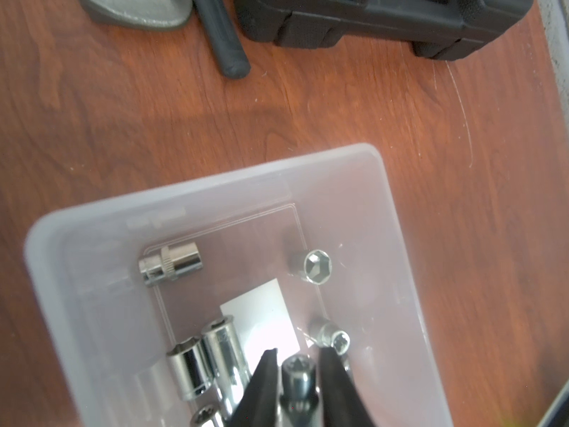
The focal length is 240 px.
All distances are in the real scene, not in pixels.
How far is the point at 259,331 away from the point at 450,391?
0.187m

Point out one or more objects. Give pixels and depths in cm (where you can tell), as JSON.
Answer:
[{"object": "white square", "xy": [260, 314], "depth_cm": 14.2}, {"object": "storage box", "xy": [201, 184]}, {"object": "shiny socket", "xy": [297, 373]}]

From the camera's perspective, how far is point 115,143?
128mm

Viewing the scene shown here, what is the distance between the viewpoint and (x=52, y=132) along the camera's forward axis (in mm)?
120

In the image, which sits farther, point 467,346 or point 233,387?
point 467,346

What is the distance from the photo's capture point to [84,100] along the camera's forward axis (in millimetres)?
126

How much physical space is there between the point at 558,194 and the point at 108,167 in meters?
0.499

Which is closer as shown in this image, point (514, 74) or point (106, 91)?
point (106, 91)

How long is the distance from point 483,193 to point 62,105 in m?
0.340

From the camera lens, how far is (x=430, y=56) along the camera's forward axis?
0.211 meters

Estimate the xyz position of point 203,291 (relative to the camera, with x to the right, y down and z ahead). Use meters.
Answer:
(-0.044, 0.040, 0.134)

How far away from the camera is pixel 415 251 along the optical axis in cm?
19.6

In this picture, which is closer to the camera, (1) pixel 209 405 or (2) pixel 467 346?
(1) pixel 209 405

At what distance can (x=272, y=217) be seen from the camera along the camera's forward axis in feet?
0.497

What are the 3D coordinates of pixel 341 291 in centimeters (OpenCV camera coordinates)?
(4.0, 5.0, 16.0)

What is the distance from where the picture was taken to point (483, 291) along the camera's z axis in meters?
0.224

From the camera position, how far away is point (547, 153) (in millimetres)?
303

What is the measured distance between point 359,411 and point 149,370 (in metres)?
0.110
